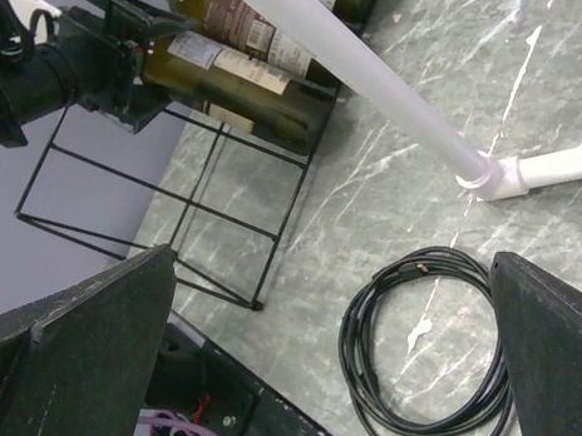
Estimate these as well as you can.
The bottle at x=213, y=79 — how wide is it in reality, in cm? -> Roughly 7.5 centimeters.
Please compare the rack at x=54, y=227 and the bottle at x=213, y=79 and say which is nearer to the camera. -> The bottle, it seems.
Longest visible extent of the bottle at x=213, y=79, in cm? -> Around 19.3 centimeters long.
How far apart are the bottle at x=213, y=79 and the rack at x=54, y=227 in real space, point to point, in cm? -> About 36.3 centimeters apart.
